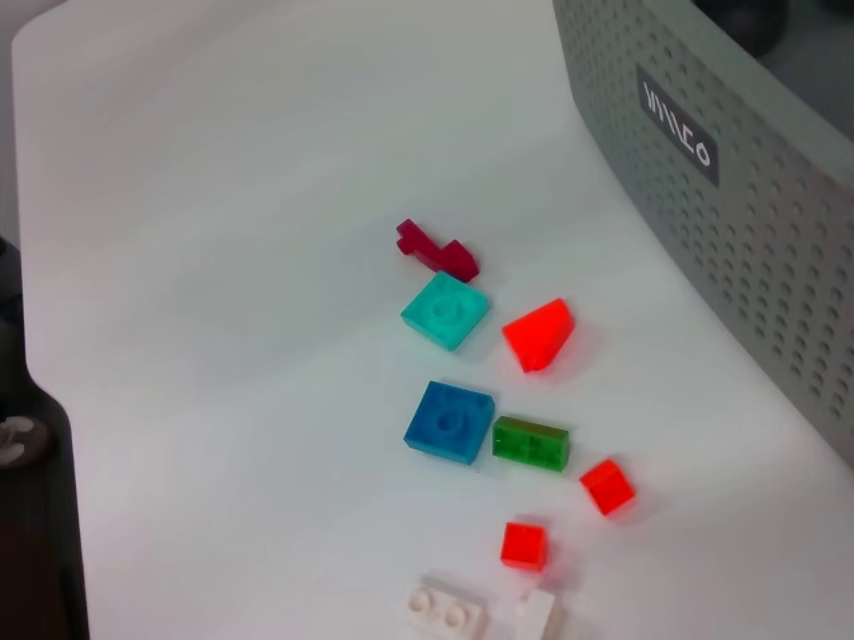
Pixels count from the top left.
If the blue block at pixel [451, 420] marks the destination, how far should the green block at pixel [521, 440] travel left/right, up/down and forward/back as the camera sees it?
left by 2.9 cm / up by 0.7 cm / forward by 1.4 cm
Is the blue block at pixel [451, 420] narrower than 7 cm or not?
yes
Is the green block at pixel [521, 440] too wide to fit in the gripper, which opens to 3.3 cm?
no
